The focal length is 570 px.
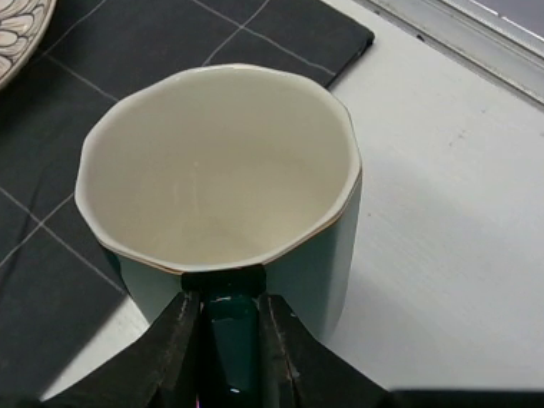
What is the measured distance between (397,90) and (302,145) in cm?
18.7

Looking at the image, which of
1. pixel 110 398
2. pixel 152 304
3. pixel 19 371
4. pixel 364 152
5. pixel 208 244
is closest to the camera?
pixel 110 398

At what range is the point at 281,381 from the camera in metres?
0.085

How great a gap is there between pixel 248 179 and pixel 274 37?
20.4 cm

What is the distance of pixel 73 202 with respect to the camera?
0.317m

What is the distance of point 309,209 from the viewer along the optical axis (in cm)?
17.8

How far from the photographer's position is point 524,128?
32.4 centimetres

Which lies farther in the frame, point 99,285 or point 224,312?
point 99,285

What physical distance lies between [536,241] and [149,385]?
0.261 meters

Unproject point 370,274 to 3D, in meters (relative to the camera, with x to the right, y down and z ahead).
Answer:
(0.050, 0.036, 0.292)

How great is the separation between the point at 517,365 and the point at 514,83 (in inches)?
6.41

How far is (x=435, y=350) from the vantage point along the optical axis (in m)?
0.274

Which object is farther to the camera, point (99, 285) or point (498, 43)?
point (498, 43)

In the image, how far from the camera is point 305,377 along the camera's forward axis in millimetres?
87

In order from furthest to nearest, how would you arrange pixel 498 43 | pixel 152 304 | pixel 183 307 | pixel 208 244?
pixel 498 43 > pixel 208 244 > pixel 152 304 > pixel 183 307

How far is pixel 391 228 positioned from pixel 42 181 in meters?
0.201

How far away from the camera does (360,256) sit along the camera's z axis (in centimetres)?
29.6

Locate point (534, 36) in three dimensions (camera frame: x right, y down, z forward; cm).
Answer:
(15.5, -9.9, 35.0)

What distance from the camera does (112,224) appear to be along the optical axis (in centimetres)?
14.9

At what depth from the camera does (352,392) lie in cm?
8.0

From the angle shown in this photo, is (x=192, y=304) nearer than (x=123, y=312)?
Yes

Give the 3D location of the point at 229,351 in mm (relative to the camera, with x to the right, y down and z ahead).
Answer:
(-9, 32, 122)

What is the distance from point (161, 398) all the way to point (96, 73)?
0.318m
